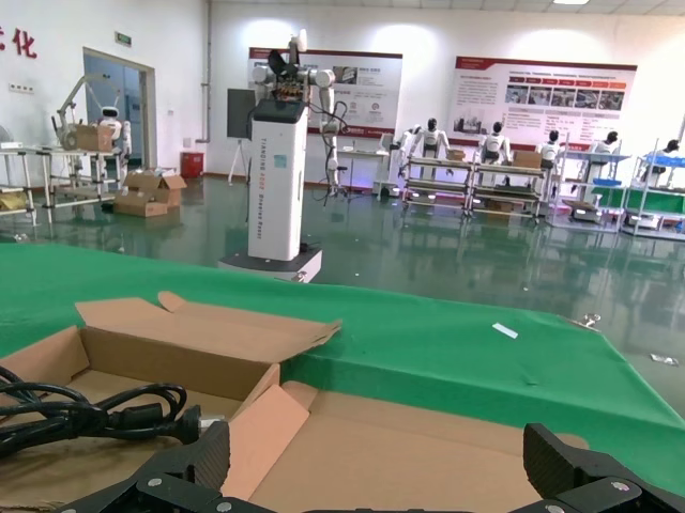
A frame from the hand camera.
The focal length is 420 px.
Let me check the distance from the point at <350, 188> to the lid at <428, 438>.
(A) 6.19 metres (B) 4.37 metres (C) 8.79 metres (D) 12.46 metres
A
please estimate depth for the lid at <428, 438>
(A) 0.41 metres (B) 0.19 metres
A
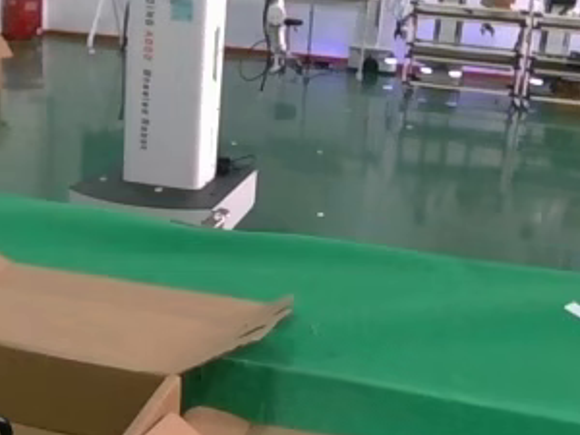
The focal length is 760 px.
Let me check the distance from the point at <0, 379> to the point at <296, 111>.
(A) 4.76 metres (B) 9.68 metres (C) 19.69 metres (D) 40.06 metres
A
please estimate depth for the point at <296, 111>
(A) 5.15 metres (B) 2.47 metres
A
